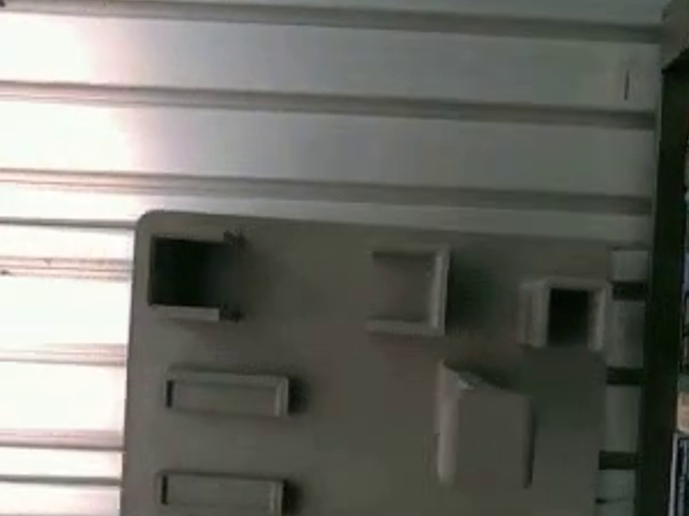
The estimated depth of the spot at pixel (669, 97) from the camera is 39.9 cm.
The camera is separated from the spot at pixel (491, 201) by 42.0 cm.
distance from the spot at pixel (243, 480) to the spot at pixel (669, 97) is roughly 25.3 cm
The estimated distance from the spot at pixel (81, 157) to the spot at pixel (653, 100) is 26.3 cm.
